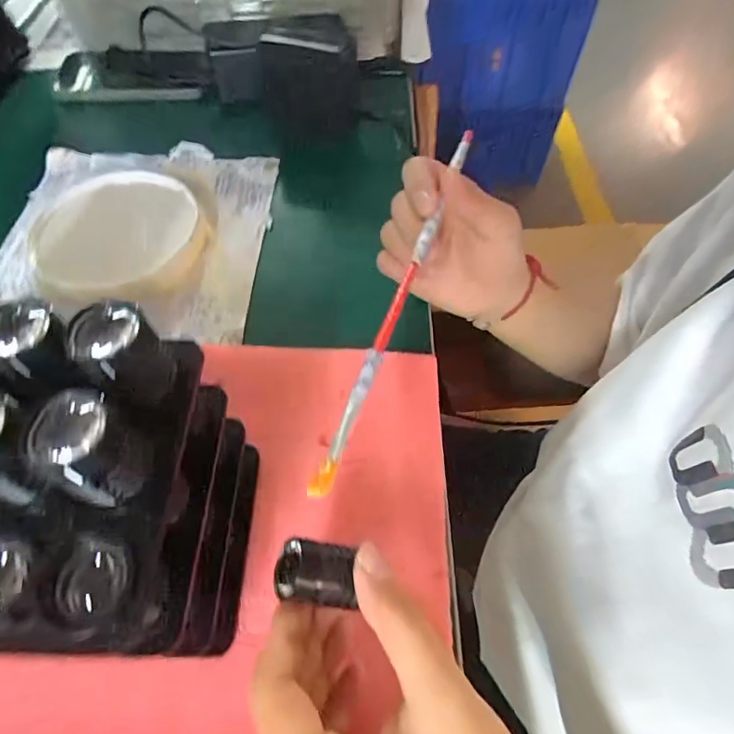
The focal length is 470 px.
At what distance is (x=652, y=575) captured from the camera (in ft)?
0.764

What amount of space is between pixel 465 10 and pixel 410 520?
4.108 ft

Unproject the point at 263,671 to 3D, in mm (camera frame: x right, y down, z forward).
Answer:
(-36, 105, 163)

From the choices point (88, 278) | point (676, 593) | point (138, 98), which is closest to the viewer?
point (676, 593)

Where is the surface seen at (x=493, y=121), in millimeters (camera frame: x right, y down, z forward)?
(384, -746, 1434)

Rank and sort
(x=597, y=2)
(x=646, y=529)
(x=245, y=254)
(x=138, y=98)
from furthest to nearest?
(x=597, y=2)
(x=138, y=98)
(x=245, y=254)
(x=646, y=529)

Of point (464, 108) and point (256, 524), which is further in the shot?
point (464, 108)

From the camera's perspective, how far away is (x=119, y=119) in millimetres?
469

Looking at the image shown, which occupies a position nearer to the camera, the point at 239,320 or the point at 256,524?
the point at 256,524

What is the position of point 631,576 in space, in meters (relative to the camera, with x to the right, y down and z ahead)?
(0.136, 0.107, 0.242)

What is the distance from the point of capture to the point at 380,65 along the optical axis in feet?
1.580

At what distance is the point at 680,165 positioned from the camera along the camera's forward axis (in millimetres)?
1910

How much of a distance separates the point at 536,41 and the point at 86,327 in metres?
1.540

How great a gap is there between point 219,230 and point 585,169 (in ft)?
5.938

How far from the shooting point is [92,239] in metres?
0.325

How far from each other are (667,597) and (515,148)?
5.406 feet

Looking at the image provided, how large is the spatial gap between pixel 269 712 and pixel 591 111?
196.3 cm

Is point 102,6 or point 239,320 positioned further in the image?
point 102,6

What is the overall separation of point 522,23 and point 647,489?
1.384 metres

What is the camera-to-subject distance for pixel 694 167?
76.12 inches

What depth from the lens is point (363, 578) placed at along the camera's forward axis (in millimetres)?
174

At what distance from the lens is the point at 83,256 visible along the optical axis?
0.319m

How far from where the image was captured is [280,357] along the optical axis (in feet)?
0.941
